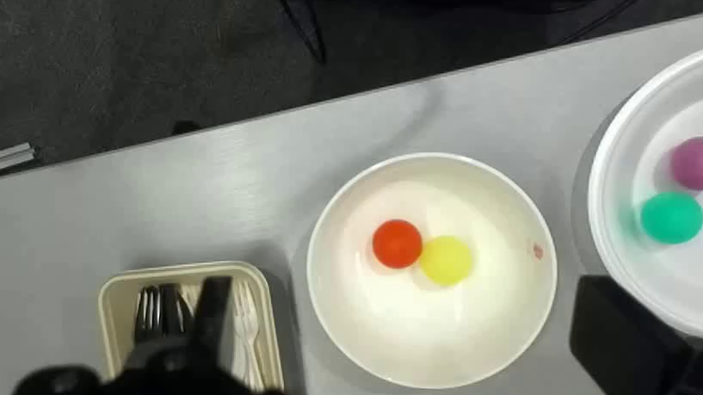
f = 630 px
The z-distance from the camera to the surface at (x=314, y=51) is 1.32 m.
The nearer to the camera, of the surface at (x=638, y=365) and the surface at (x=25, y=303), is the surface at (x=638, y=365).
Measured in 3D, the distance from the surface at (x=27, y=151) to the surface at (x=280, y=77) is 0.61 m.
From where the picture was taken, the surface at (x=280, y=77) is about 1.34 m away.
From the surface at (x=25, y=303) to the surface at (x=638, y=365) it is 0.59 m.
Looking through the camera, the surface at (x=27, y=151) is about 1.37 m away.
Comparing how far the surface at (x=570, y=201) and the surface at (x=97, y=41) are from the camera, the nearer is the surface at (x=570, y=201).
